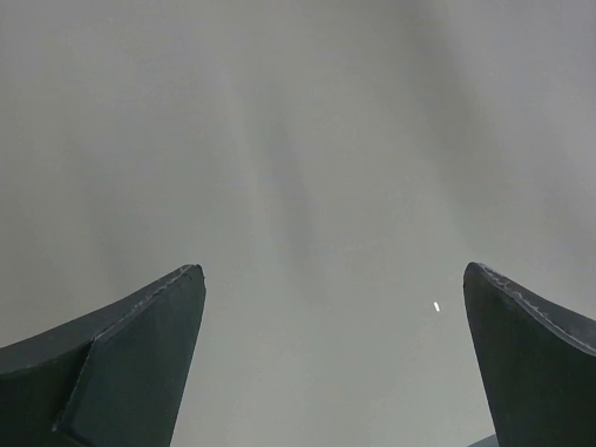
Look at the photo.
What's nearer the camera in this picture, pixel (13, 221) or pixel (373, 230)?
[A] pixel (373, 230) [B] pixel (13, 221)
B
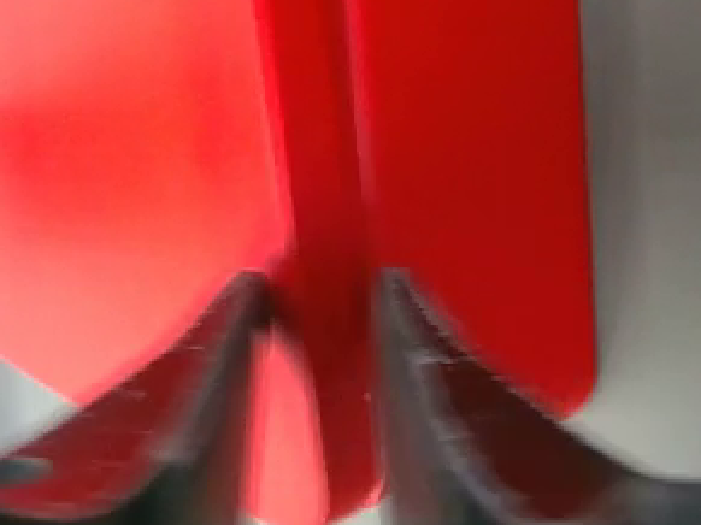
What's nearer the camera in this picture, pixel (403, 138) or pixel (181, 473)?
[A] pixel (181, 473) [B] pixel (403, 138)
A
